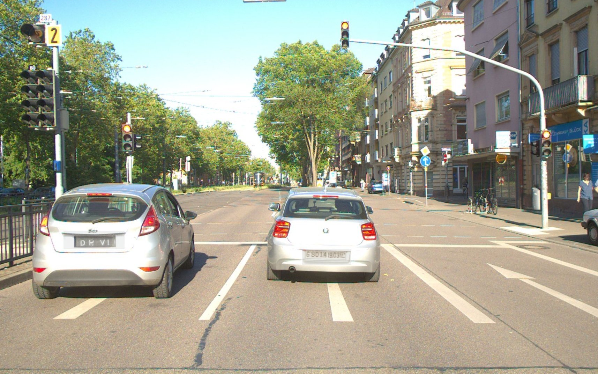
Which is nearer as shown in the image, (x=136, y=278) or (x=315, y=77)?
(x=136, y=278)

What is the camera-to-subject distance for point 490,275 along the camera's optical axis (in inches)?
374

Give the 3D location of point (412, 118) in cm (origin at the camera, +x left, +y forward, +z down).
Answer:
(-1068, 5286, -618)

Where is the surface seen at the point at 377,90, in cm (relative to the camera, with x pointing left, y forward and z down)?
(-1091, 7804, -1276)

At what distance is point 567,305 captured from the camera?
23.5 feet

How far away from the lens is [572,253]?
12410 mm

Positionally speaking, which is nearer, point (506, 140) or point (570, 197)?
point (570, 197)

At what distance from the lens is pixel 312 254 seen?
816cm

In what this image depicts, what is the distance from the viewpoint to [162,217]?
742 centimetres

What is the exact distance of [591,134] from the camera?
21042 mm

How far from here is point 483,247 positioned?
44.4 ft

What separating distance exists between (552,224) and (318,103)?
5077cm

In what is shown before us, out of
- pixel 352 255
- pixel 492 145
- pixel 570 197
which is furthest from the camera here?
pixel 492 145

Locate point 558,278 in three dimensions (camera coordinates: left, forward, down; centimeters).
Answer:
(-432, 923, 145)

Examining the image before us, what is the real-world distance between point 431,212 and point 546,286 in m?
19.8

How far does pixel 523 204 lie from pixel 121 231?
82.1 ft

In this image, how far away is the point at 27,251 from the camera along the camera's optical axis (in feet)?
37.4

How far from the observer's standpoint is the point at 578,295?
7.83m

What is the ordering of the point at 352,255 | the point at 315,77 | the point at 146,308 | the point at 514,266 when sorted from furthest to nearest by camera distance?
the point at 315,77, the point at 514,266, the point at 352,255, the point at 146,308

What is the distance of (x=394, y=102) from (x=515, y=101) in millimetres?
36839

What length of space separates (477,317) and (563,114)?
1985cm

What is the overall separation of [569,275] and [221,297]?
6.04m

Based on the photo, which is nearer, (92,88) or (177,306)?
(177,306)
